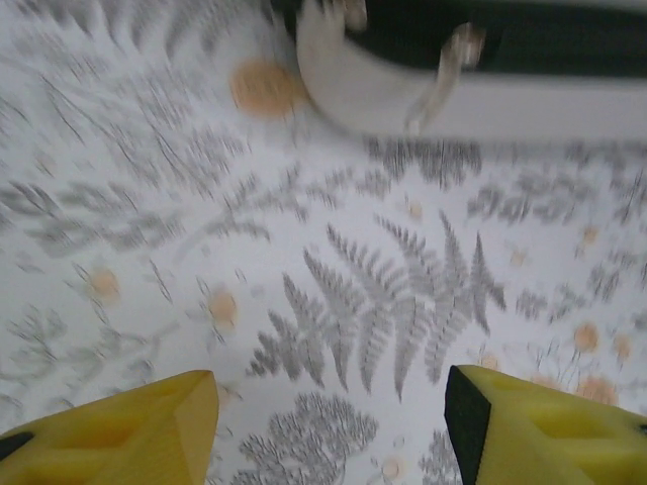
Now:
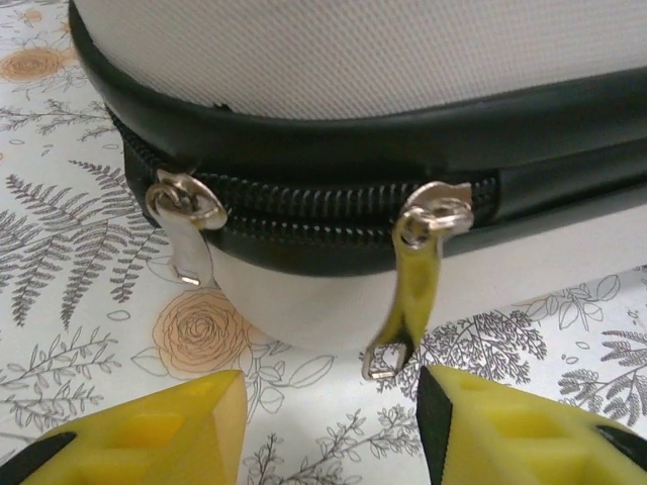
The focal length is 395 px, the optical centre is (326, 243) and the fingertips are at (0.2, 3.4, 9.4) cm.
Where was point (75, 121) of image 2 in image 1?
out of view
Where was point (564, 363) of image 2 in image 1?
[488, 179]
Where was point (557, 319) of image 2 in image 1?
[496, 155]
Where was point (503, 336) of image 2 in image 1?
[458, 156]
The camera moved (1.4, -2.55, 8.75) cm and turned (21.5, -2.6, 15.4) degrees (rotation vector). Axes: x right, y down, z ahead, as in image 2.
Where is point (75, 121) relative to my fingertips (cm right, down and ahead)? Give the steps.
Match in image 1: out of view, so can't triangulate
Depth ~ 23.3 cm
Right of the camera ~ -15.0 cm
Down from the camera ~ -7.3 cm
From the fingertips = (right, down, depth) - fingertips = (-15.0, -7.3, 23.3) - (0.2, 3.4, 9.4) = (-15.2, -10.7, 13.9) cm
Between the fingers? no
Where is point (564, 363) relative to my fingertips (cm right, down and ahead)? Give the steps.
Match in image 1: (488, 179)
Lens distortion: small
With the camera's turn undone = (488, 179) rotated by (-21.5, 2.6, -15.4) degrees = (504, 283)
Shift in y = 283 - 363 = -80 px
Pixels from centre = 283 - 243 = 40 px
Depth = (focal length * move down - pixels from centre * move ahead) / shift = (395 * (-2.55) - 40 * 8.75) / (-80) = (-1007.25 - 350) / (-80) = -1357.25 / (-80) = 17.0 cm
Right of the camera ~ 10.4 cm
Down from the camera ~ 5.2 cm
From the fingertips = (right, down, depth) - fingertips = (10.4, 5.2, 17.0) - (0.2, 3.4, 9.4) = (10.2, 1.8, 7.6) cm
Between the fingers? no
